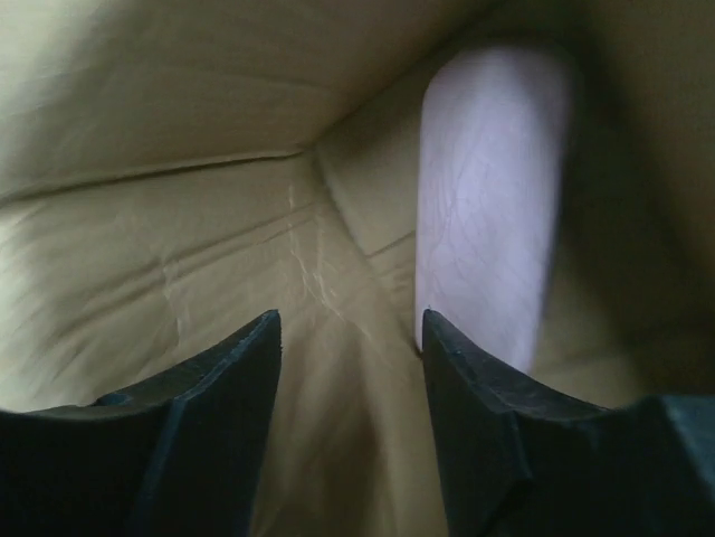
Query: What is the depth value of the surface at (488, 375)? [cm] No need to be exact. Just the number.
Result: 9
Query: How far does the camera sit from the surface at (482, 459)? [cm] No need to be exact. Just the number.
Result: 7
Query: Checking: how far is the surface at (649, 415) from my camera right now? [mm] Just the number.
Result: 35
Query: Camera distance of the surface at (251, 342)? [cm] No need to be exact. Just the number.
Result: 11
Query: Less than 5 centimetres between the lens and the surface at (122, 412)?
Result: Nope
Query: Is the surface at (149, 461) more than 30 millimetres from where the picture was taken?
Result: Yep
